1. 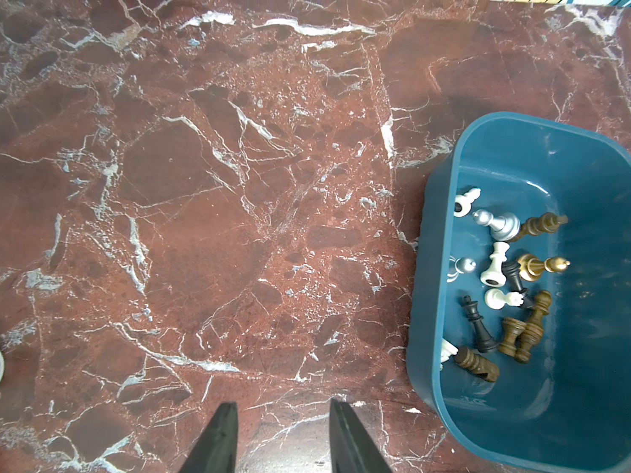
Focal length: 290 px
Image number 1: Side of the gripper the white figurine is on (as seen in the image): right
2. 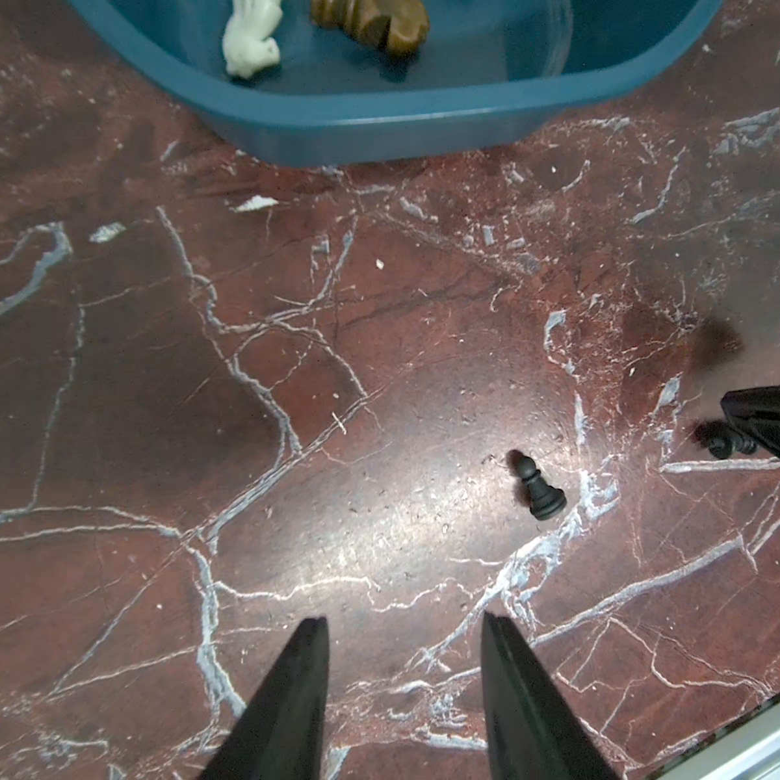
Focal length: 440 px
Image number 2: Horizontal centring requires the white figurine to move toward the right.
